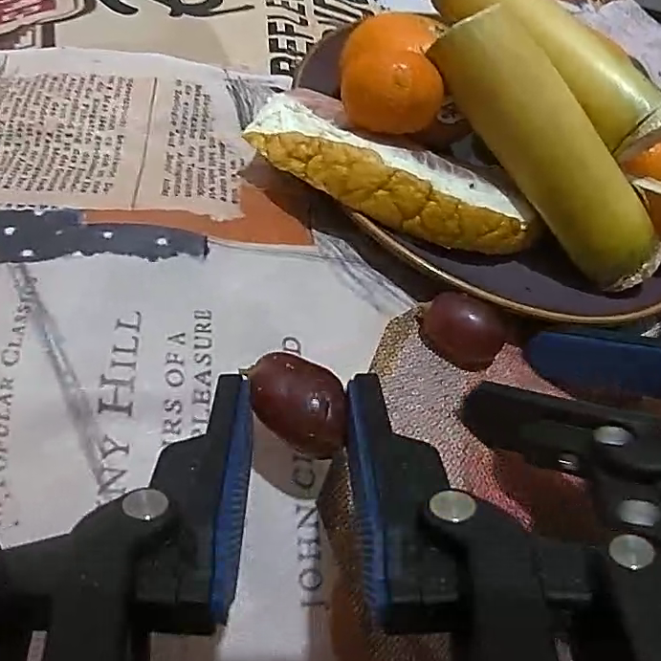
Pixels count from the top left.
- What is the camera-frame offset (left/right, up/down, forward/back) of the small orange @ (394,92) relative to the round dark plate @ (538,281)?
- 2.2 inches left; 2.4 inches up; 0.8 inches back
- Judging by the image, which way, down or up, should the small dark fruit @ (463,329) go to reach the small orange @ (394,92)?
- Up
- hey, quick one: which side does the small dark fruit @ (463,329) need to scoot toward to be centred horizontally in the picture?
- Left
- Is the small orange @ (394,92) wider than a width of 3 inches?
- Nope
